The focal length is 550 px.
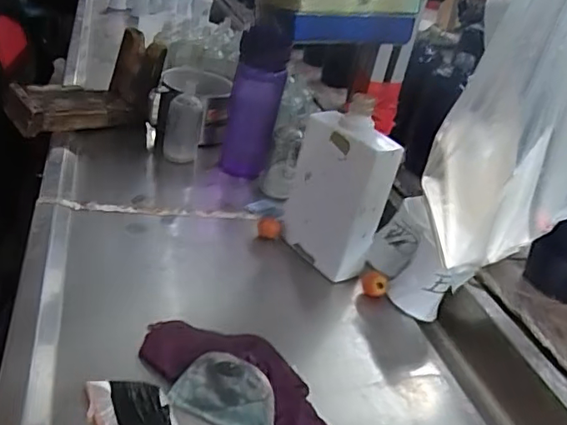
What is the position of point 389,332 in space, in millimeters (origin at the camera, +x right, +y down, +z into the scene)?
(107, 124, 638)

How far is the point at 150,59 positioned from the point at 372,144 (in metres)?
0.459

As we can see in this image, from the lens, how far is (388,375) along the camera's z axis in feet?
1.881

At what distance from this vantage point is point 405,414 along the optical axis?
53.7cm

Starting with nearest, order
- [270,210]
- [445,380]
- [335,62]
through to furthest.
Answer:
[445,380] < [270,210] < [335,62]

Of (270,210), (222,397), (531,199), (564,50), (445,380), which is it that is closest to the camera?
(564,50)

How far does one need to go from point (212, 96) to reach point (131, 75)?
0.183 metres

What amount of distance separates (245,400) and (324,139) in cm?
29.8

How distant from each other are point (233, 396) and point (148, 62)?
2.029ft

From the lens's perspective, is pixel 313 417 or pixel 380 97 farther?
pixel 380 97

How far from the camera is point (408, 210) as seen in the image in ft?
2.254

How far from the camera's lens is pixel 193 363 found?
47.7cm

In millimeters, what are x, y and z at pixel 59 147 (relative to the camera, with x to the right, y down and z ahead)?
(-350, -101, 808)

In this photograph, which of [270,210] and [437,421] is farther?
[270,210]

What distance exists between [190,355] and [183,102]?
0.422 m

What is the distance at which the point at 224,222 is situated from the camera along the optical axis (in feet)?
2.403

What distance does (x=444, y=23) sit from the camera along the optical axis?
2.041m

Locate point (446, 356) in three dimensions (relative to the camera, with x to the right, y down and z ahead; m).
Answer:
(0.168, 0.150, 0.658)

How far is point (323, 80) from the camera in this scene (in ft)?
4.266

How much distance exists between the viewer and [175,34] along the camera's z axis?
1.119 metres

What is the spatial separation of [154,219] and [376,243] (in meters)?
0.275

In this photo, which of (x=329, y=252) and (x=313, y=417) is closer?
(x=313, y=417)

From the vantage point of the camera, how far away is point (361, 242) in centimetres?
65.6
